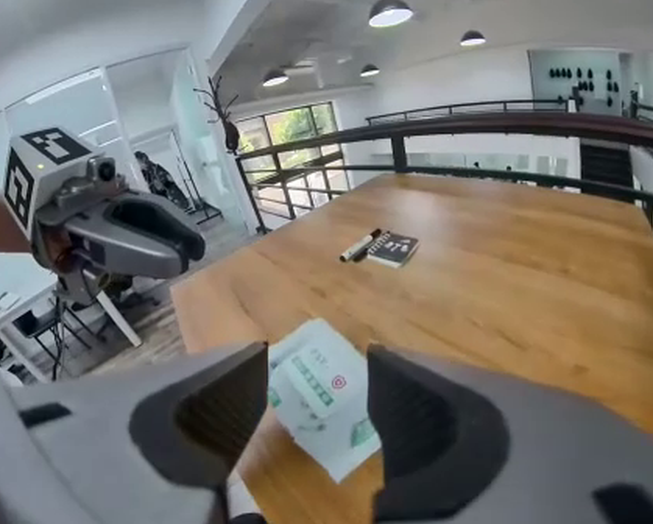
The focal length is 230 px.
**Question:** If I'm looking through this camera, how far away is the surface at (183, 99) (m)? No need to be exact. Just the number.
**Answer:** 2.2

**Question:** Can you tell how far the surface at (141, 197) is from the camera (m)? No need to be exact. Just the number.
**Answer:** 0.2

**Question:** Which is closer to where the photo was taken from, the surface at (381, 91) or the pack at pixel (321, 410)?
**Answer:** pack at pixel (321, 410)

